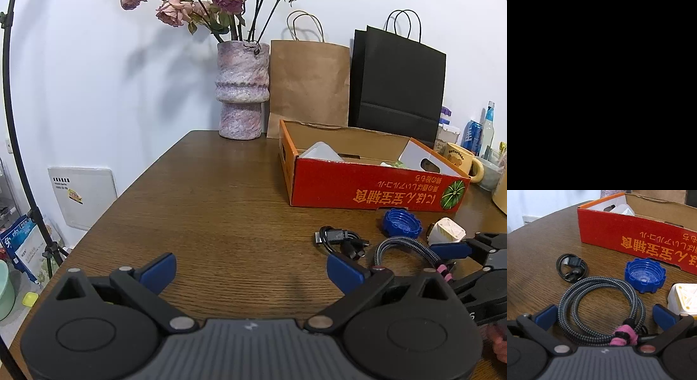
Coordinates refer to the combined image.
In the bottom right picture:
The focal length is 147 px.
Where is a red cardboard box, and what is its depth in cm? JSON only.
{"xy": [655, 247], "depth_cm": 21.4}
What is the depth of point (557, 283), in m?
0.195
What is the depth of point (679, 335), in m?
0.066
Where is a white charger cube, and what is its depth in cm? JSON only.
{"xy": [691, 300], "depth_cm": 12.6}
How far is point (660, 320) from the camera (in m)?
0.118
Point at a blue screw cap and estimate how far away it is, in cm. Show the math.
Location: (645, 274)
Opposite edges: (624, 275), (666, 276)
Span in pixels = sqrt((666 - 624)^2 + (276 - 275)^2) = 42 px
Physical span: about 5.4 cm
Distance from the camera = focal length * physical span / span in pixels = 147 * 5.4 / 42 = 18.9 cm
